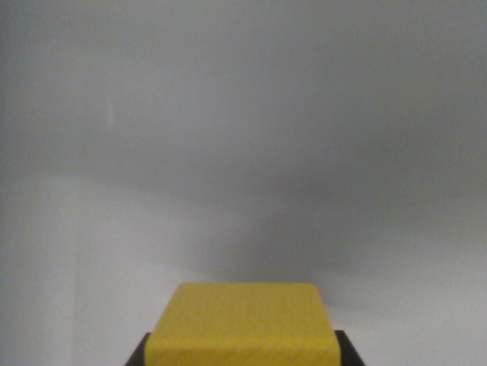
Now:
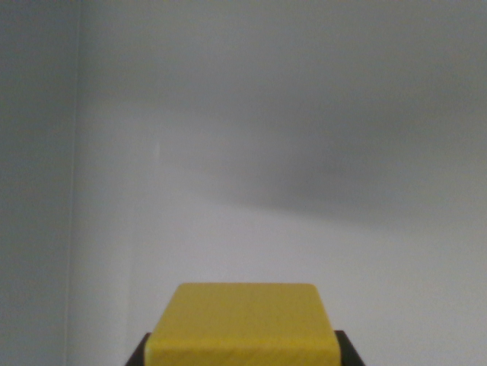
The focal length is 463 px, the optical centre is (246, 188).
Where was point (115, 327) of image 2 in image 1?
[55, 353]
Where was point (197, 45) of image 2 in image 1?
out of view
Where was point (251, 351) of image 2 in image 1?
moved
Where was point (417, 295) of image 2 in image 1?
[468, 312]
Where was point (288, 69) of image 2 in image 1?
out of view
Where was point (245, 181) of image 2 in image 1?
[232, 154]
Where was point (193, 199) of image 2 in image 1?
[161, 178]
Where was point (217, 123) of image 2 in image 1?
[193, 72]
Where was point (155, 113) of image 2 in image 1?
[108, 58]
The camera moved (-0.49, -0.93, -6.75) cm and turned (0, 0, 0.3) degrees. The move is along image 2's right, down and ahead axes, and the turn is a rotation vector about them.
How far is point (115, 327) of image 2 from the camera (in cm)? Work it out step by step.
Match in image 1: (55, 353)
Lens distortion: small
Without the rotation = (55, 353) rotated by (0, 0, -0.3) degrees = (56, 354)
Disparity in x = 56 − 115 = -59 px
Pixels from centre = 56 − 246 = -190 px
Depth = (focal length × move right − pixels from centre × move ahead) ÷ disparity = (463 × (-0.49) − (-190) × (-6.75)) ÷ (-59) = (-226.87 − 1282.5) ÷ (-59) = -1509.37 ÷ (-59) = 25.6 cm
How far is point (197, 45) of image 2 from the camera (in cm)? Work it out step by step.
Match in image 1: out of view, so can't triangulate
Estimated depth ≈ 23.9 cm
